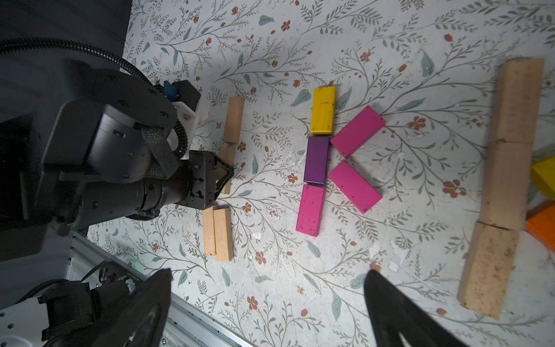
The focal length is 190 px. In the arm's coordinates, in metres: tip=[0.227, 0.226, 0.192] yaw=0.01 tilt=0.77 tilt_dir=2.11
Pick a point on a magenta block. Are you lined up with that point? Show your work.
Magenta block: at (368, 122)
Spot straight below the gripper: (331, 236)
Gap right in the picture ≈ 0.054 m
Gap up in the picture ≈ 0.131 m
Picture right, in the arm's axes = (cos(yaw), sin(yaw)) = (cos(0.01), sin(0.01)) = (1.000, 0.010)
Picture up, in the arm's axes = (-sin(yaw), cos(yaw)) = (-0.010, 1.000)
Move = gap right × picture right + gap up × picture up = 0.054 × (1.000, 0.010) + 0.131 × (-0.010, 1.000) = (0.053, 0.132) m
Target = tip + move = (0.227, 0.226) + (0.053, 0.132) = (0.280, 0.358) m
Length of the move = √(0.053² + 0.132²) = 0.142 m
Lined up (within 0.02 m)? 0.142 ≥ 0.02, so no
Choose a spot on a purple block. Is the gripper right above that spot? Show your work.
Purple block: at (318, 142)
Spot straight below the gripper: (331, 236)
Gap right in the picture ≈ -0.008 m
Gap up in the picture ≈ 0.115 m
Picture right, in the arm's axes = (cos(yaw), sin(yaw)) = (cos(0.01), sin(0.01)) = (1.000, 0.010)
Picture up, in the arm's axes = (-sin(yaw), cos(yaw)) = (-0.010, 1.000)
Move = gap right × picture right + gap up × picture up = -0.008 × (1.000, 0.010) + 0.115 × (-0.010, 1.000) = (-0.009, 0.115) m
Target = tip + move = (0.227, 0.226) + (-0.009, 0.115) = (0.218, 0.341) m
Length of the move = √((-0.009)² + 0.115²) = 0.115 m
Lined up (within 0.02 m)? 0.115 ≥ 0.02, so no
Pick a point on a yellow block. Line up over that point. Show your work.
Yellow block: at (324, 94)
Spot straight below the gripper: (331, 236)
Gap right in the picture ≈ 0.004 m
Gap up in the picture ≈ 0.177 m
Picture right, in the arm's axes = (cos(yaw), sin(yaw)) = (cos(0.01), sin(0.01)) = (1.000, 0.010)
Picture up, in the arm's axes = (-sin(yaw), cos(yaw)) = (-0.010, 1.000)
Move = gap right × picture right + gap up × picture up = 0.004 × (1.000, 0.010) + 0.177 × (-0.010, 1.000) = (0.002, 0.177) m
Target = tip + move = (0.227, 0.226) + (0.002, 0.177) = (0.229, 0.403) m
Length of the move = √(0.002² + 0.177²) = 0.177 m
Lined up before the move (within 0.02 m)? 0.177 ≥ 0.02, so no
